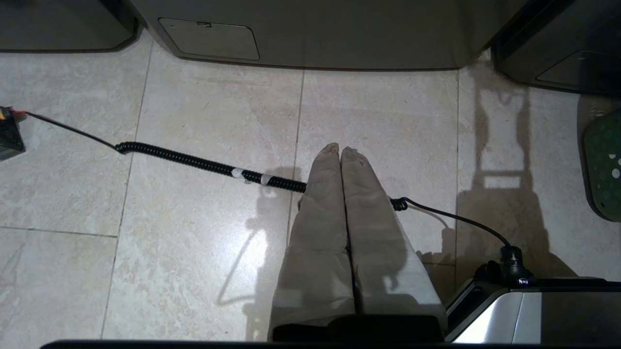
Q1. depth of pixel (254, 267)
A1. 0.630 m.

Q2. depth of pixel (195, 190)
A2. 0.648 m.

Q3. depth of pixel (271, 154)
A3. 0.662 m.

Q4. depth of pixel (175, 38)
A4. 0.593 m.

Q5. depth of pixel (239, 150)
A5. 0.662 m.

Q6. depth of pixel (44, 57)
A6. 0.687 m.

